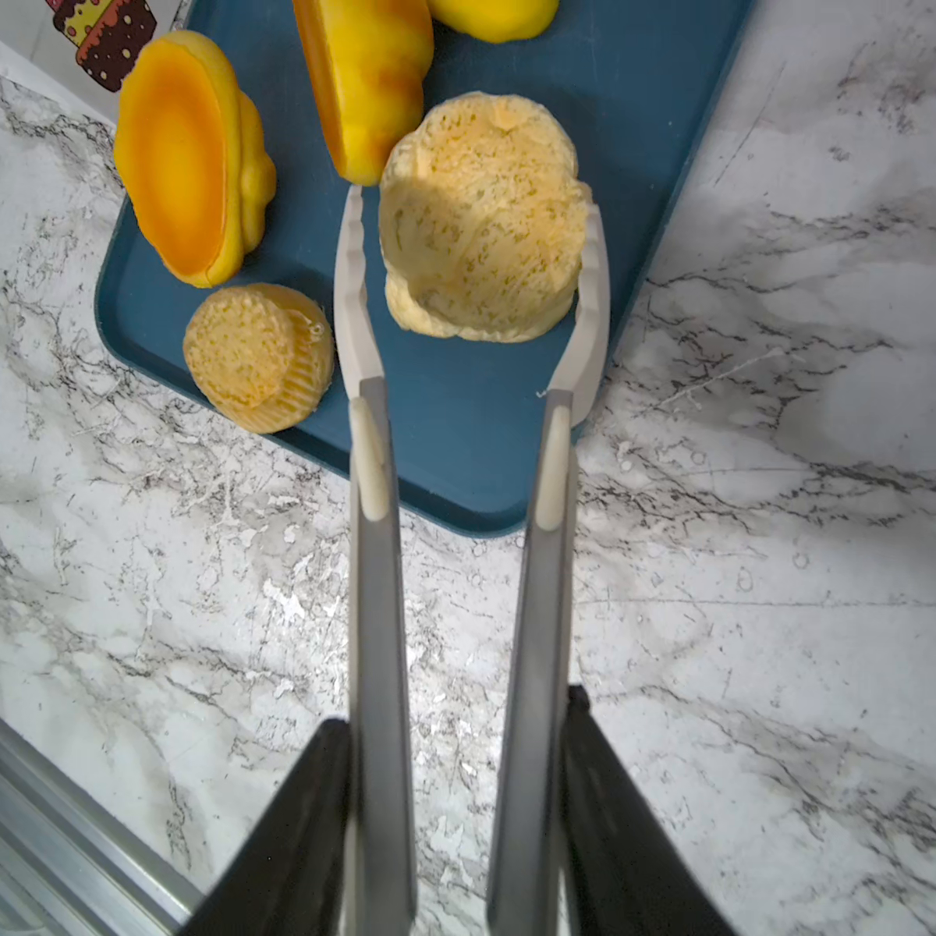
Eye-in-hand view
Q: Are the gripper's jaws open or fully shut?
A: Open, around a pale item
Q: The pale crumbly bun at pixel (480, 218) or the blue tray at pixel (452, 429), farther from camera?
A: The blue tray.
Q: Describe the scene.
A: A gripper with two pale-tipped grey jaws reaches over a blue tray on a marble-patterned surface. The jaws are on either side of a pale, bread-like item. Bright yellow items and a small muffin-like item also sit on the tray.
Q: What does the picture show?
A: A two-jawed gripper is positioned around a pale bread-like item on a blue tray holding other toy-like baked goods.
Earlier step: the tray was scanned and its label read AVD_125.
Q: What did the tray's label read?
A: The tray's label read AVD_125.
